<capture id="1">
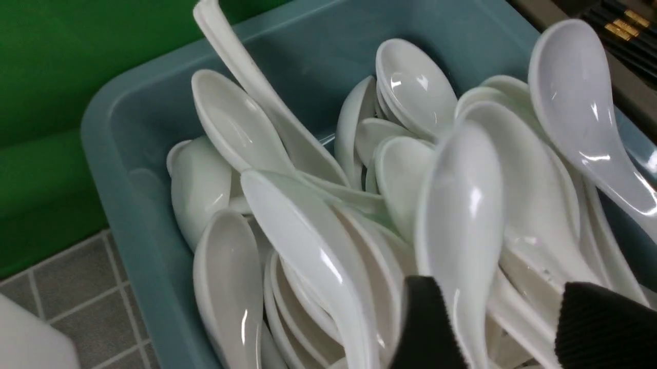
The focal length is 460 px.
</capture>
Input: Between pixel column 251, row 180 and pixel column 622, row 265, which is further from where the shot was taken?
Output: pixel column 622, row 265
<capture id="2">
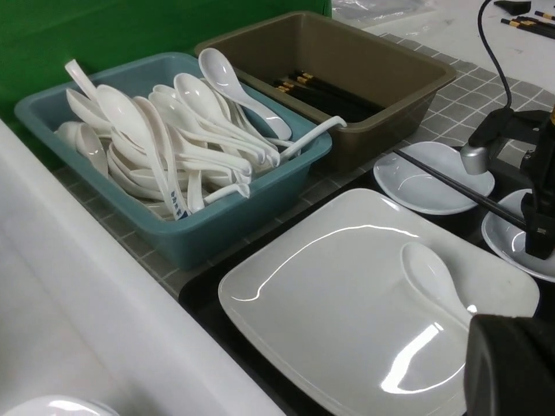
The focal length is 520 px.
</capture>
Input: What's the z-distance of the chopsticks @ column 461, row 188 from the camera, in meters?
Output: 0.575 m
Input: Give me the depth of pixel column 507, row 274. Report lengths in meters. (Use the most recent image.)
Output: 0.498 m
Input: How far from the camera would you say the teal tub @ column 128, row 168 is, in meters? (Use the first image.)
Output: 0.215 m
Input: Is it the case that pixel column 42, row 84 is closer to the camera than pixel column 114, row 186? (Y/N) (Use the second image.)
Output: N
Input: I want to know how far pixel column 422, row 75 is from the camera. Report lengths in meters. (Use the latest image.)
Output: 0.719 m
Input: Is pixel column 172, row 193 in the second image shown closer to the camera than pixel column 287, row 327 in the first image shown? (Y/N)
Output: N
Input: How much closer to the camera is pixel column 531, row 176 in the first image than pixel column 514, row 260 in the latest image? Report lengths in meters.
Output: 0.339 m
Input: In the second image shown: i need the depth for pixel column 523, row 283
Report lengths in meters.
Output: 0.484 m
